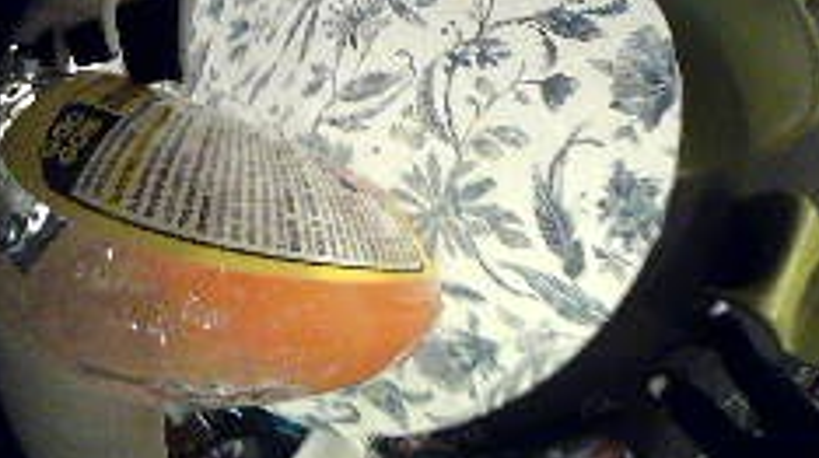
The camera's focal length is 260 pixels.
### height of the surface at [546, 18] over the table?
~0.0 cm

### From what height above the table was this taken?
~23.4 cm

